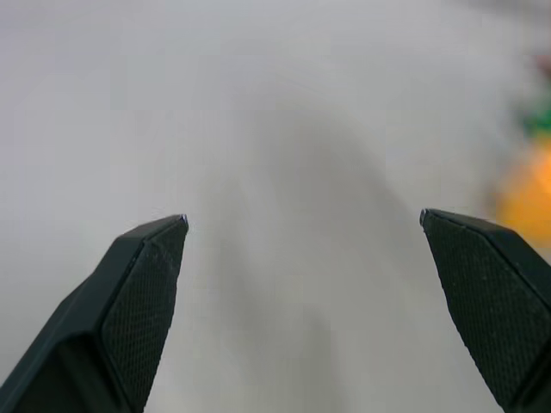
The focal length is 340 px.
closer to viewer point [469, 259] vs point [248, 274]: point [469, 259]
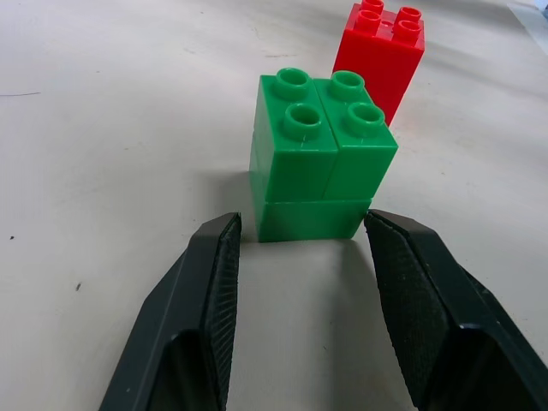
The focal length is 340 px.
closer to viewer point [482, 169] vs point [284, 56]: point [482, 169]
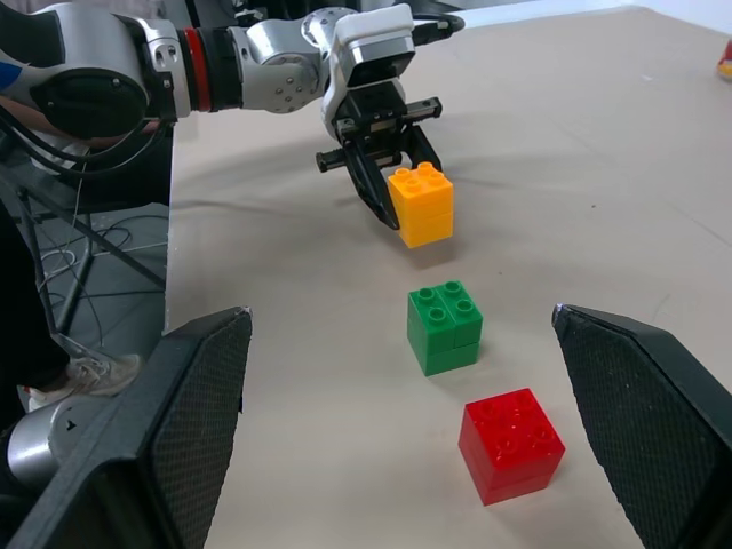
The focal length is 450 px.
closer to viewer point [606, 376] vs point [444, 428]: point [606, 376]
